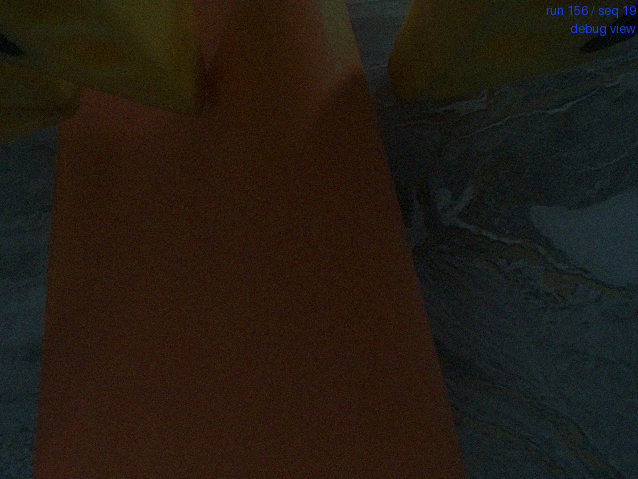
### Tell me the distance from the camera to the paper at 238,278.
The paper at 238,278 sits about 3.3 inches away.

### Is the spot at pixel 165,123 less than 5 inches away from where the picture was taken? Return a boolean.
true

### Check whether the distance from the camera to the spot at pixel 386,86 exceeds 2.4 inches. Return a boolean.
true

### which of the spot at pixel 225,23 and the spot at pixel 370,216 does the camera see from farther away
I think the spot at pixel 225,23.

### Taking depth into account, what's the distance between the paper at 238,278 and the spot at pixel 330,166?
Looks like 1.2 inches.

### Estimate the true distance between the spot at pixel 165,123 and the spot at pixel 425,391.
Best guess: 3.5 inches.

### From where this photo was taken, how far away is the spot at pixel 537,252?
Around 2.8 inches.

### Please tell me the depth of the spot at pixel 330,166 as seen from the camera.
3.3 inches.

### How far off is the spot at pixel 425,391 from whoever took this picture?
It's roughly 2.7 inches from the lens.

